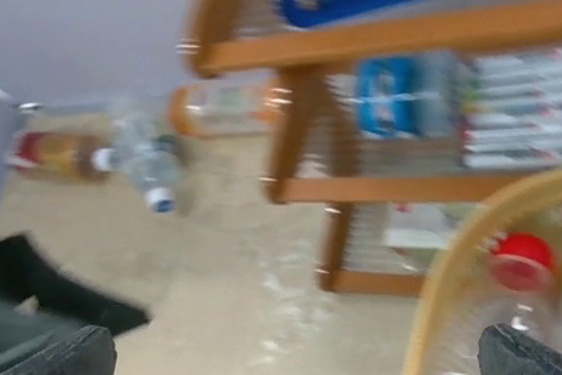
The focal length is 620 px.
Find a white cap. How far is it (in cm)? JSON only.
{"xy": [162, 202], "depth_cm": 76.8}
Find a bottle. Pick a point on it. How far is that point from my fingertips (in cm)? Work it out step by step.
Where the fingertips would meet: pixel (295, 334), depth ≈ 15.0 cm
Bottle: pixel (140, 153), depth ≈ 76.9 cm
Forward = object depth − fingertip depth = 76.9 − 15.0 = 61.9 cm
Right of the fingertips ≈ -19.9 cm
Down from the fingertips ≈ -15.9 cm
Straight-line distance = √(forward² + right² + down²) = √(61.9² + (-19.9)² + (-15.9)²) = 66.9 cm
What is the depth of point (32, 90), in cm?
98.0
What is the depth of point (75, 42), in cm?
80.8
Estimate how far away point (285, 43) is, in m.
0.408
